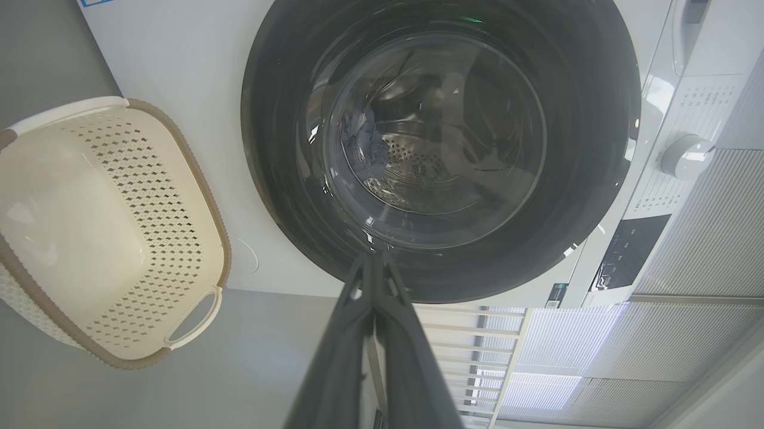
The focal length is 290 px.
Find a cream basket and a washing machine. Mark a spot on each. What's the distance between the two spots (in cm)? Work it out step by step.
Cream basket: at (115, 258), depth ≈ 41.5 cm
Washing machine: at (439, 133), depth ≈ 40.9 cm
Gap across the image ≈ 50.3 cm
Depth gap = 41.5 - 40.9 = 0.6 cm
Distance = √(gap across the image² + depth gap²) = √(50.3² + 0.6²) = 50.3 cm
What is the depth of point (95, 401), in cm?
37.6
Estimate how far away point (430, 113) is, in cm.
39.8
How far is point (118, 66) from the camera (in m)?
0.374
